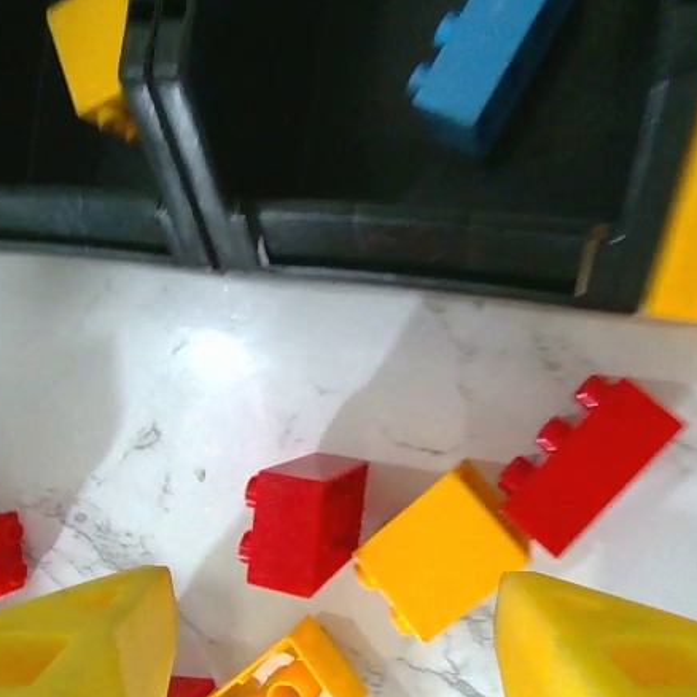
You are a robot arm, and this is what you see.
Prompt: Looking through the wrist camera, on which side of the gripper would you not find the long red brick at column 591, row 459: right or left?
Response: Left.

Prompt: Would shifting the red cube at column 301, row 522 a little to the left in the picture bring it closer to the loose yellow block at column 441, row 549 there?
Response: No.

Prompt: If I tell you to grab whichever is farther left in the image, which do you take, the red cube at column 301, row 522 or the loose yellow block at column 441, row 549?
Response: The red cube.

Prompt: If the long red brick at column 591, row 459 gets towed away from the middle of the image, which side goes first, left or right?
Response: Right.

